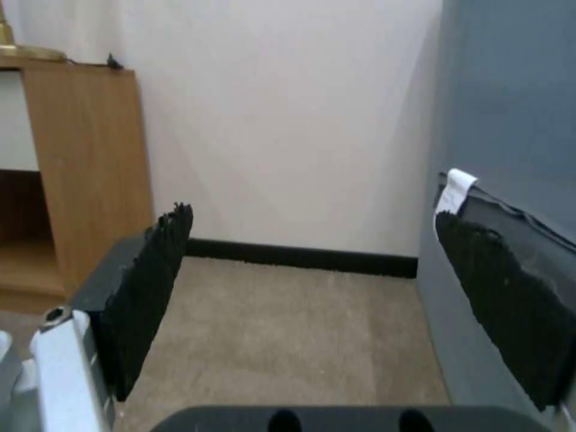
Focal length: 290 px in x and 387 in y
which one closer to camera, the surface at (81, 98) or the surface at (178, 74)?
The surface at (81, 98).
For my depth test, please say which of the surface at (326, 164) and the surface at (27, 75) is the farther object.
The surface at (326, 164).
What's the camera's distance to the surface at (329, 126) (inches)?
31.9 inches.
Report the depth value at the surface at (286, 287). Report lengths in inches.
32.3 inches.
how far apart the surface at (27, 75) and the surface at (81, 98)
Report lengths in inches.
4.6 inches.
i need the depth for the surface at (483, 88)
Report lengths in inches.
22.6 inches.
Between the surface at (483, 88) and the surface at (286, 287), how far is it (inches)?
22.6 inches.
